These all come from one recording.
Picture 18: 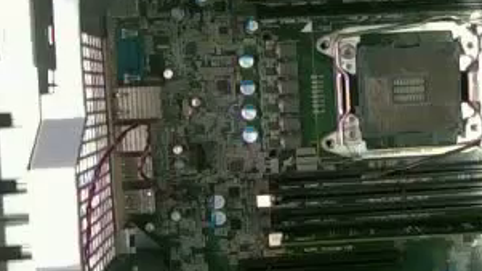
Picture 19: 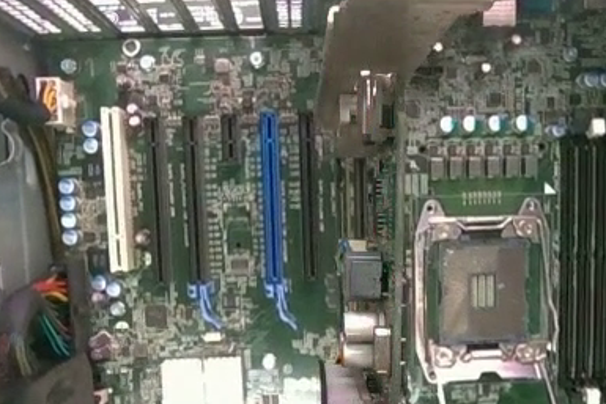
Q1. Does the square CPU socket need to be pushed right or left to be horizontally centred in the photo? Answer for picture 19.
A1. left

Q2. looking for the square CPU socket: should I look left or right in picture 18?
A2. right

